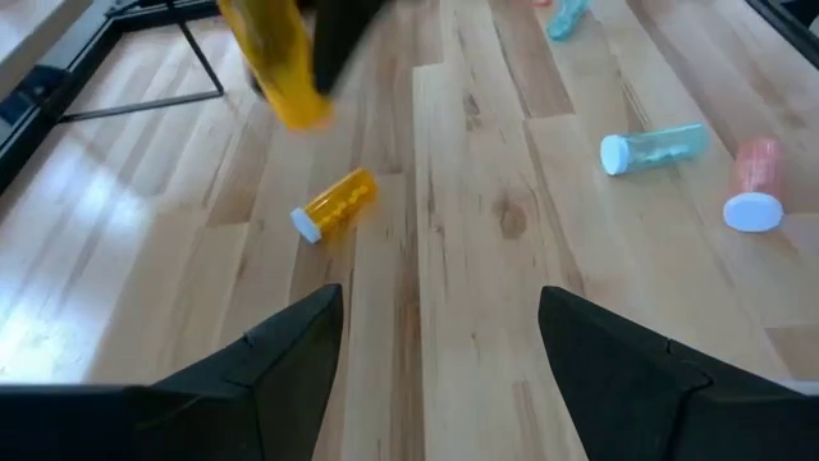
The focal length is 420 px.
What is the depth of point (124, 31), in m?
0.593
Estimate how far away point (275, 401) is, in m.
0.063
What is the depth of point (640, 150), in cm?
27.9
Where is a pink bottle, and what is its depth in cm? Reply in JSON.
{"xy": [751, 211], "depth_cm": 24.0}
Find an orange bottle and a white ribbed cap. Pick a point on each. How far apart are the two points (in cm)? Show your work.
Orange bottle: pixel (339, 202), depth ≈ 30.8 cm
White ribbed cap: pixel (612, 146), depth ≈ 28.4 cm
Difference in the image plane ≈ 19.5 cm
Depth difference = 30.8 - 28.4 = 2.4 cm
Distance = sqrt(difference in the image plane^2 + depth difference^2) = sqrt(19.5^2 + 2.4^2) = 19.6 cm
